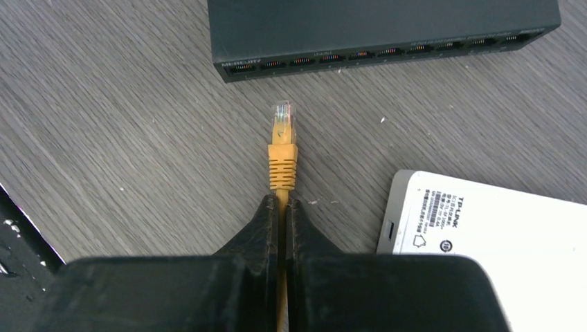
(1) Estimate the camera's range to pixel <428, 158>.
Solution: About 154 mm from the camera.
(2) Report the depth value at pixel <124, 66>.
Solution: Looks like 160 mm.
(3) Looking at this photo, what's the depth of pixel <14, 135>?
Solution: Looks like 158 mm.
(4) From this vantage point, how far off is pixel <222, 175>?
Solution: I'd say 155 mm.
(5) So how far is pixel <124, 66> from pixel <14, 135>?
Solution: I get 69 mm.
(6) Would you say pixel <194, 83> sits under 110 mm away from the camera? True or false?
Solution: false
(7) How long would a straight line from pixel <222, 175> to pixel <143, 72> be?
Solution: About 70 mm, straight-line.
